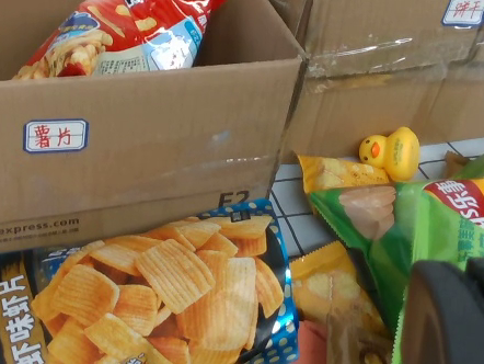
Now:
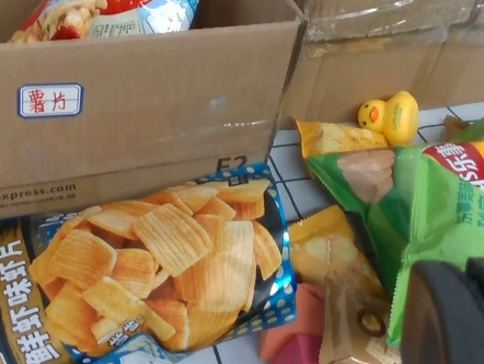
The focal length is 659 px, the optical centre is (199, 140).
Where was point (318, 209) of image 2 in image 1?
[319, 245]
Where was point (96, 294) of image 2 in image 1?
[98, 331]
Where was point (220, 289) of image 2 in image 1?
[222, 327]
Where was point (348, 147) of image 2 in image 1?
[350, 182]
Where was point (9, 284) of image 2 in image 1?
[11, 320]
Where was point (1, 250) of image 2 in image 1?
[4, 285]
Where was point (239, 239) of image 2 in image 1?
[241, 276]
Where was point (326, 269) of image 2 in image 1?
[328, 306]
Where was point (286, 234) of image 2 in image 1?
[288, 270]
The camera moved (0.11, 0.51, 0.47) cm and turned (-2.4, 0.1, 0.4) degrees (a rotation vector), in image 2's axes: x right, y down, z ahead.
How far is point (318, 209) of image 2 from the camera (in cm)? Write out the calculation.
In image 1: (319, 245)
Lens distortion: small
Without the rotation = (319, 245) rotated by (2.4, -0.1, -0.4) degrees = (318, 216)
Shift in y = 216 - 209 = 7 px, too small to triangulate
Estimated depth: about 51.0 cm
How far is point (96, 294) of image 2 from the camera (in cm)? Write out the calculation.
In image 1: (98, 331)
Lens distortion: small
Without the rotation = (98, 331) rotated by (2.4, -0.1, -0.4) degrees = (99, 302)
Shift in y = 302 - 294 = 8 px, too small to triangulate
Estimated depth: about 37.0 cm
